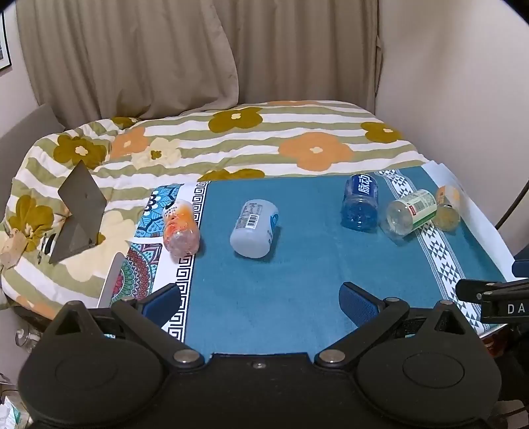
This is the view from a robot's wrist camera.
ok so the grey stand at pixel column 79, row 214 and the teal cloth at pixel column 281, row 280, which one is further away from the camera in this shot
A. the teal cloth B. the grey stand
B
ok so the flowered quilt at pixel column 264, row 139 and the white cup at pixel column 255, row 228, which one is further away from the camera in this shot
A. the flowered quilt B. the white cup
A
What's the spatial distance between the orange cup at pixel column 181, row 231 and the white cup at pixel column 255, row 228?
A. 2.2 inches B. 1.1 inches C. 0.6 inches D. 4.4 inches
D
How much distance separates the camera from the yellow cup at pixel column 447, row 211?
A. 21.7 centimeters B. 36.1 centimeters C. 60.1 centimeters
B
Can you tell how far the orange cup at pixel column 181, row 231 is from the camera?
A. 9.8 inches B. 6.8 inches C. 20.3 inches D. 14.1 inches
D
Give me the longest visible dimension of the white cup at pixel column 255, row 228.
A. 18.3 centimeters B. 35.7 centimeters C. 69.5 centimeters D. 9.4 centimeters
D
